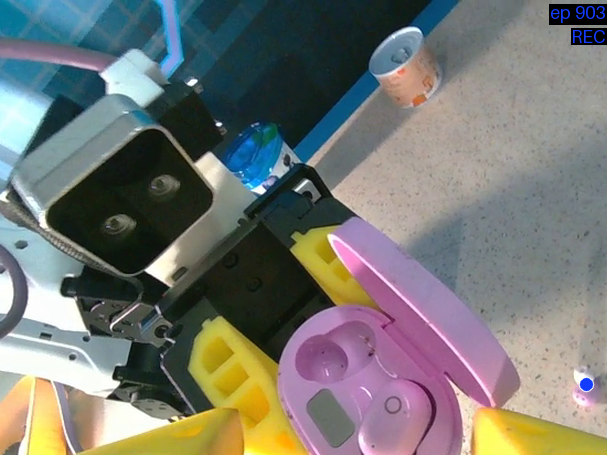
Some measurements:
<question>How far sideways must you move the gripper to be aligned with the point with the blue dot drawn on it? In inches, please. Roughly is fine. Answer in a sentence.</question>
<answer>Lining my fingers up with the point with the blue dot drawn on it takes a sideways move of 6 inches to the right.</answer>
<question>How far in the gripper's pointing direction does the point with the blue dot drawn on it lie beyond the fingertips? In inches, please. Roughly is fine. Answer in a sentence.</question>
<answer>Measured along the approach axis, the fingertips are short of the point with the blue dot drawn on it by 6 inches.</answer>
